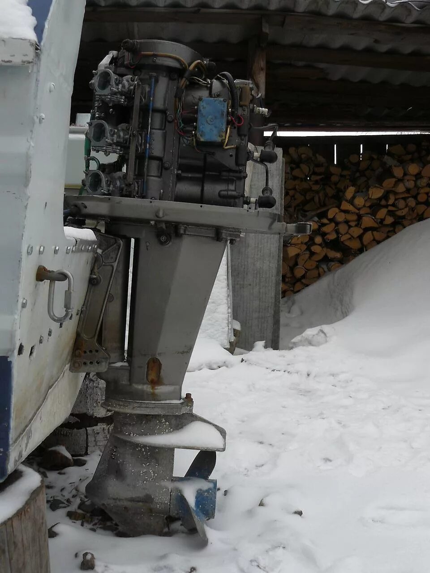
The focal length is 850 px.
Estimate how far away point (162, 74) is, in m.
2.104
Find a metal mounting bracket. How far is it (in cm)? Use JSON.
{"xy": [96, 308], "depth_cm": 202.7}
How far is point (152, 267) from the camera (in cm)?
203.5
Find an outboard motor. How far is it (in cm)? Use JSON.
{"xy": [169, 266], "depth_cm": 203.5}
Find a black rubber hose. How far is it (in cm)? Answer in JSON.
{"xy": [232, 93], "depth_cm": 209.6}
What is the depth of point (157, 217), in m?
1.966
